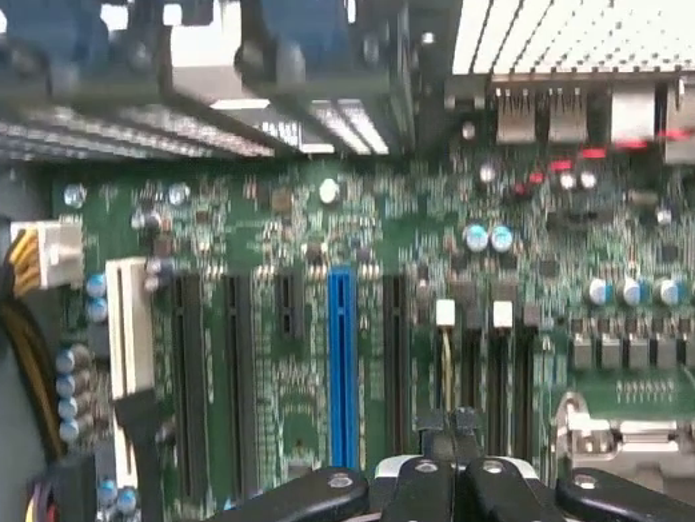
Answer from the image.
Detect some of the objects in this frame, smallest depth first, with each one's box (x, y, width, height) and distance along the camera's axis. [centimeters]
small white connector: [492, 300, 22, 28]; 18.4 cm
small white connector: [435, 299, 21, 29]; 18.5 cm
small white connector: [11, 220, 73, 70]; 19.0 cm
cylindrical capacitor: [654, 278, 29, 29]; 19.2 cm
cylindrical capacitor: [490, 226, 24, 28]; 19.3 cm
cylindrical capacitor: [587, 278, 27, 28]; 19.3 cm
white connector slot: [105, 258, 50, 229]; 19.3 cm
cylindrical capacitor: [463, 224, 27, 28]; 19.3 cm
black memory slot: [382, 275, 29, 180]; 19.5 cm
blue expansion slot: [327, 267, 32, 202]; 19.7 cm
black memory slot: [224, 275, 35, 224]; 19.8 cm
cylindrical capacitor: [85, 274, 22, 25]; 19.8 cm
cylindrical capacitor: [85, 298, 23, 25]; 19.9 cm
black memory slot: [486, 330, 24, 125]; 20.1 cm
black memory slot: [172, 275, 36, 228]; 20.2 cm
cylindrical capacitor: [55, 343, 37, 32]; 20.2 cm
cylindrical capacitor: [56, 371, 35, 27]; 20.2 cm

